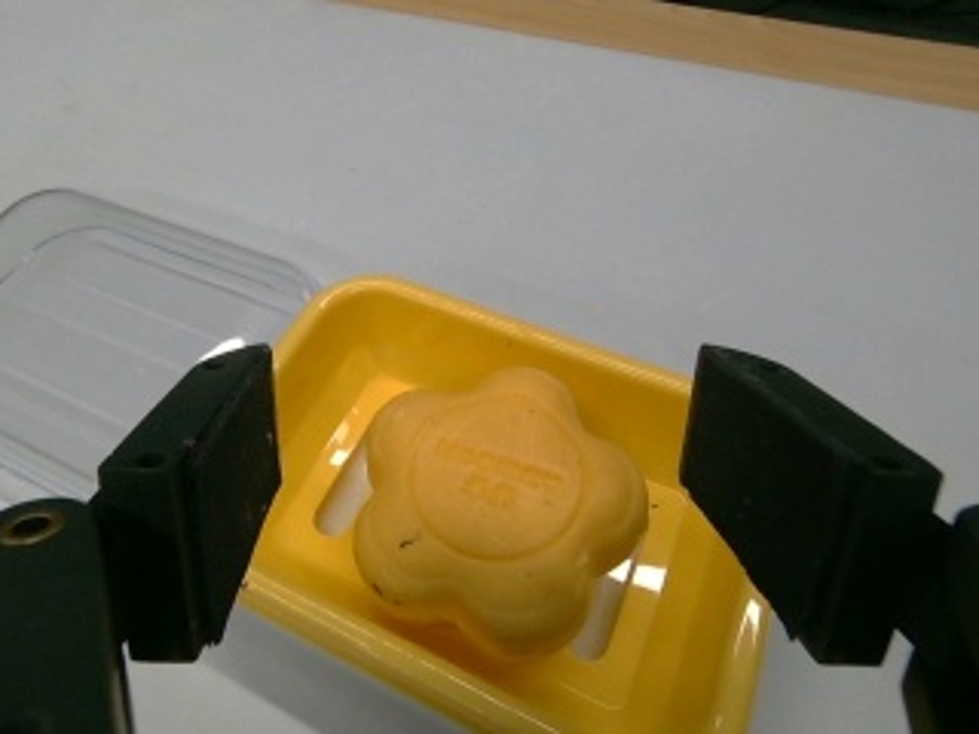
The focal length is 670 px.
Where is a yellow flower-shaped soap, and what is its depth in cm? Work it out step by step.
Position in the image: (497, 496)
Edge pixels: (369, 443), (627, 556)
Size in pixels = √((627 − 369)² + (556 − 443)²) = 282 px
Physical size ≈ 6.1 cm
Distance from the camera = focal length × physical size / size in pixels = 670 × 6.1 / 282 = 14.5 cm
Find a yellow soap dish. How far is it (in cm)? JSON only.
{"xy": [451, 313], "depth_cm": 17.9}
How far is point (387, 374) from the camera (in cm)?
19.9
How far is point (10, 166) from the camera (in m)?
0.287
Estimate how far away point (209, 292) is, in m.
0.237
